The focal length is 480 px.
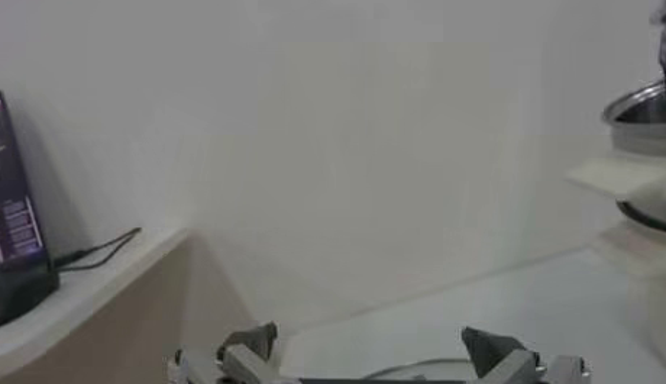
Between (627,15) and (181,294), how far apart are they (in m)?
0.71

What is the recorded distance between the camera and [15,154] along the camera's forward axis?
649 millimetres

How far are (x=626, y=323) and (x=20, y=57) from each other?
80.9cm

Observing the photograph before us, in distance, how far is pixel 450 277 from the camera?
2.192 feet

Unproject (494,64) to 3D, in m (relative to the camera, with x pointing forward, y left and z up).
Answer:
(0.600, -0.204, 0.160)

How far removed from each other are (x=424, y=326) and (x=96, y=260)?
0.43 m

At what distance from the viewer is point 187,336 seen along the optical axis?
73.9 centimetres

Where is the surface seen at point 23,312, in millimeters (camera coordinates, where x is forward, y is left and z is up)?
(468, 302, -117)

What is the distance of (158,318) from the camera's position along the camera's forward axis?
0.73m

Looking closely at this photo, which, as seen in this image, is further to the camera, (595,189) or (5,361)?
(5,361)

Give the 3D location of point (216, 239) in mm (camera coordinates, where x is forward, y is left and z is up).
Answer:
(697, 169, -70)

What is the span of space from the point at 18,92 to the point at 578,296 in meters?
0.78

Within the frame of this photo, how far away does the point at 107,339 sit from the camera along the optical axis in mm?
753

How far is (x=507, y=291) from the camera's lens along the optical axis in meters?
0.60

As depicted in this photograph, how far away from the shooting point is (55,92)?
671 millimetres

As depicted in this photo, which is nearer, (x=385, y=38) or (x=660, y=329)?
(x=660, y=329)

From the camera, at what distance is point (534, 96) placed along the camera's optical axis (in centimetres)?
60.3

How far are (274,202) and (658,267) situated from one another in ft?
1.56

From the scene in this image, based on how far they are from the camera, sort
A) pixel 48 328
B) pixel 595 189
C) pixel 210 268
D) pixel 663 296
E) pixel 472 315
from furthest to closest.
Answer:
1. pixel 210 268
2. pixel 472 315
3. pixel 48 328
4. pixel 663 296
5. pixel 595 189

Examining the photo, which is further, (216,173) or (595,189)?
(216,173)

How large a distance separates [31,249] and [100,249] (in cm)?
8.3

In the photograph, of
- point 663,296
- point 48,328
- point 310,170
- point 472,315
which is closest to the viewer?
point 663,296

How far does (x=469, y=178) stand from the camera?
2.085 ft
